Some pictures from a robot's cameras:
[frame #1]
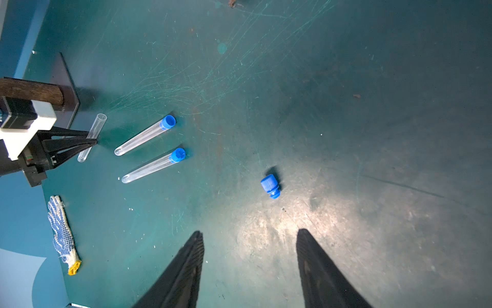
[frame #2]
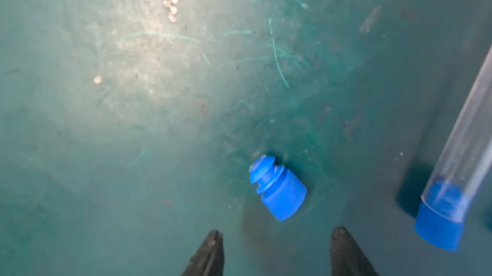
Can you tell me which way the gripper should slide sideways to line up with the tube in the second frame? right
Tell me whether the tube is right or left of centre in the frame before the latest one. left
